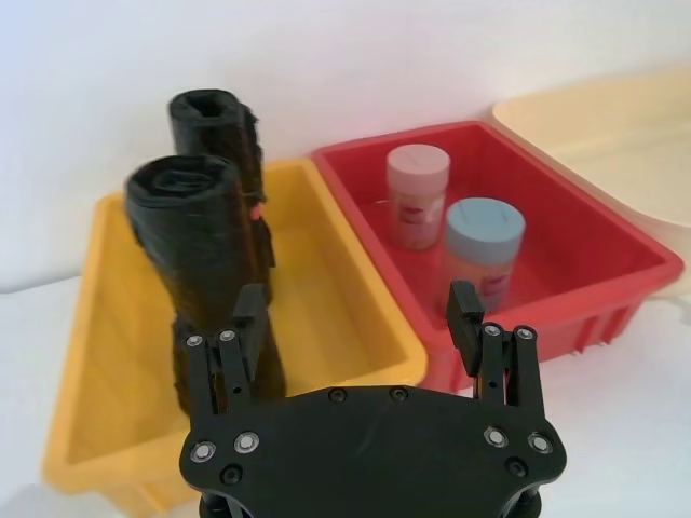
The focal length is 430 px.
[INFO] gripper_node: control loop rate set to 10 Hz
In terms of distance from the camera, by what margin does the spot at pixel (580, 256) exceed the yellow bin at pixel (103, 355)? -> 7.5 cm.
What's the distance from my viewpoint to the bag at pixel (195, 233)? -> 17.5 cm.
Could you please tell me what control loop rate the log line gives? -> 10 Hz
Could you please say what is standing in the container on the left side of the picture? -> Two black rolls, possibly plastic bags
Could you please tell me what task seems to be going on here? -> A gripper seems to be sorting or picking items from coloured bins.
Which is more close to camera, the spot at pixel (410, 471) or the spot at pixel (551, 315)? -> The spot at pixel (410, 471).
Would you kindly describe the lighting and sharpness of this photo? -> The scene is brightly lit, but the image is somewhat soft and blurry.
